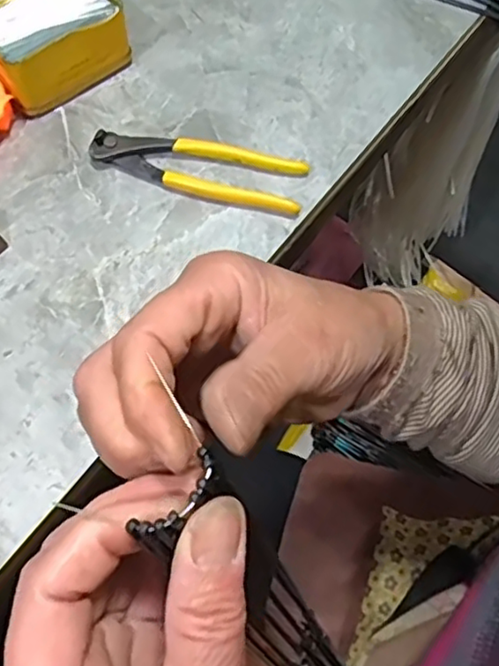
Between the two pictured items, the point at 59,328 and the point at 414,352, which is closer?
the point at 414,352

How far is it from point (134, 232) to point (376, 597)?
1.058ft

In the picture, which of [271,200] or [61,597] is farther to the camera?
[271,200]

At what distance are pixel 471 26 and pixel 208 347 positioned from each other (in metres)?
0.498

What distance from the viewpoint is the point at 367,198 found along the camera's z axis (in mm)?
1042

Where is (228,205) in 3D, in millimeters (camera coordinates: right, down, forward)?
(-16, -97, 468)

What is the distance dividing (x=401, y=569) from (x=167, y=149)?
361 millimetres

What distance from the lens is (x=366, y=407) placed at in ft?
0.986

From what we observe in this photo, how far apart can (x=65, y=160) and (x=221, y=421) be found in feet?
1.188

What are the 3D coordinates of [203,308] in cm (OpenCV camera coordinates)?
(-1.6, -1.0, 22.4)

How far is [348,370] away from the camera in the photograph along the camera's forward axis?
0.795ft

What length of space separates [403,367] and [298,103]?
0.318 m

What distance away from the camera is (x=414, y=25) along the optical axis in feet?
1.895

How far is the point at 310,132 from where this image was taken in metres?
0.508

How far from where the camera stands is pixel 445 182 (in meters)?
1.019

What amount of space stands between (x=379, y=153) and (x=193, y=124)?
48.7 cm

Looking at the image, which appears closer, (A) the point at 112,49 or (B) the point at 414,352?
(B) the point at 414,352

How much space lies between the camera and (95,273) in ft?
1.452

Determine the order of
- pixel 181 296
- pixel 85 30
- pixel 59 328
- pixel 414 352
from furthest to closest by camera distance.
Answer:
pixel 85 30, pixel 59 328, pixel 414 352, pixel 181 296

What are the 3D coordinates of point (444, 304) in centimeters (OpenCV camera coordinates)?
(9.5, -1.4, 30.4)

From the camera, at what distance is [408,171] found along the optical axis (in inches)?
37.92

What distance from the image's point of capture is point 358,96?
52.9 cm

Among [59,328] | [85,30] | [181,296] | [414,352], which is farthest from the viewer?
[85,30]
